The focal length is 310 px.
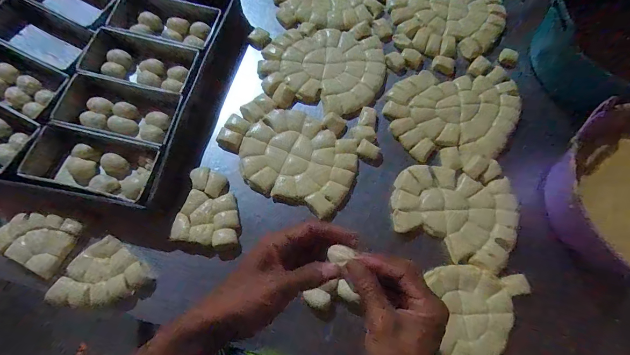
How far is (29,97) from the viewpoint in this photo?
0.549m

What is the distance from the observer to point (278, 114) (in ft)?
1.876

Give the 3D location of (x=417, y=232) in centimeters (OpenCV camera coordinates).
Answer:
(17.2, 9.1, 52.2)

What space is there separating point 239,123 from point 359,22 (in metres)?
0.328

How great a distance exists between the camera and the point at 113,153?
0.517m

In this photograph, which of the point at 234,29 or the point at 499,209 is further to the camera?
the point at 234,29

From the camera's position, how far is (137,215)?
0.504m

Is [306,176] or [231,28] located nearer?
[306,176]

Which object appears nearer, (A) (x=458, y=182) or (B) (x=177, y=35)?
(A) (x=458, y=182)

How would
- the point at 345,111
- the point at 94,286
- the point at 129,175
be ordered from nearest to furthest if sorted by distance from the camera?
the point at 94,286, the point at 129,175, the point at 345,111

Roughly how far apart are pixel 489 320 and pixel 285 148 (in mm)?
424

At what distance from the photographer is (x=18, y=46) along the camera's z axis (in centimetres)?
58.0

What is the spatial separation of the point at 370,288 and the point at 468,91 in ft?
1.550

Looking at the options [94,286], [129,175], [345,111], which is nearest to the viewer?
[94,286]

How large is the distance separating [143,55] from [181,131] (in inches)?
7.41

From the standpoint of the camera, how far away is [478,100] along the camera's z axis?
0.591 meters

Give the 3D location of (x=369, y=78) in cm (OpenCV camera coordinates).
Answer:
(10.5, -19.2, 60.2)

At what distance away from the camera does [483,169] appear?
0.551 meters

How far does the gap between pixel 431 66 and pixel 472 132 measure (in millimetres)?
158

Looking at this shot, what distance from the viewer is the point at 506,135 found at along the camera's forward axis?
1.871 feet

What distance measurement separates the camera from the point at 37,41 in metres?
0.607

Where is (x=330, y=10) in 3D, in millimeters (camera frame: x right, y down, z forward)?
(33, -346, 647)

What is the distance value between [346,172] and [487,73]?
0.351 m
